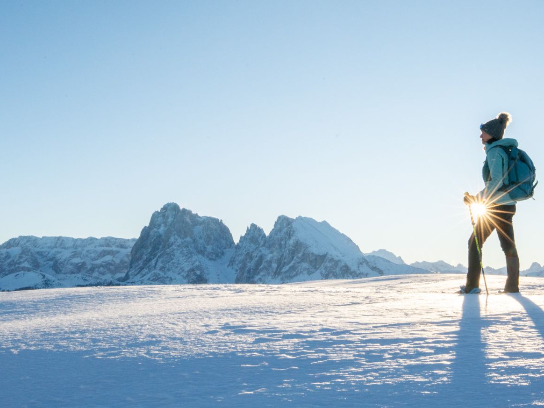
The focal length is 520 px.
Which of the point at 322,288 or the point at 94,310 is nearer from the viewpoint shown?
the point at 94,310

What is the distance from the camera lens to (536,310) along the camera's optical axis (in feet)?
14.8

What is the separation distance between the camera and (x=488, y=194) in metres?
7.47

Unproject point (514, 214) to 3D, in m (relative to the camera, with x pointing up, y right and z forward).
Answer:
(-0.15, 3.58, 7.51)

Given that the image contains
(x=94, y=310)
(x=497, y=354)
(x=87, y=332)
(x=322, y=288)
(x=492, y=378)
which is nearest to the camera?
(x=492, y=378)

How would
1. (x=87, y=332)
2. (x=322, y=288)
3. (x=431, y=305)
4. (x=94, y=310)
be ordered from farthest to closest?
(x=322, y=288), (x=94, y=310), (x=431, y=305), (x=87, y=332)

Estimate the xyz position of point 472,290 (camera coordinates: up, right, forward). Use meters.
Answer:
(-1.28, 2.95, 7.54)

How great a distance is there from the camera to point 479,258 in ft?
25.5

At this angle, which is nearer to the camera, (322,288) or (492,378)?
(492,378)

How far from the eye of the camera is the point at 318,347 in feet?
10.9

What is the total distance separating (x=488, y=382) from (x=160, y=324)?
3163mm

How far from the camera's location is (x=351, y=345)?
132 inches

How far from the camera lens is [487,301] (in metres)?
5.59

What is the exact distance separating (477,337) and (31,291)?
34.4ft

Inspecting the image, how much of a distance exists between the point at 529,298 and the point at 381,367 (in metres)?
3.79

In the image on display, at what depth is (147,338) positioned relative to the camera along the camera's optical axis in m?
4.03

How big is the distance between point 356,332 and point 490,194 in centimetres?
457

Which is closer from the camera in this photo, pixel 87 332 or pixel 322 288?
pixel 87 332

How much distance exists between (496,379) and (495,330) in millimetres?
1353

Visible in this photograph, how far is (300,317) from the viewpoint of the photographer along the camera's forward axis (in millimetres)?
4855

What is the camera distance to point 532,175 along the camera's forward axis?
744 centimetres

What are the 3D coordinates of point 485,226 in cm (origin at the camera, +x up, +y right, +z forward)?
(-35, 324, 774)

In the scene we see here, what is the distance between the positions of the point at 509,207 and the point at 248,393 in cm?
625
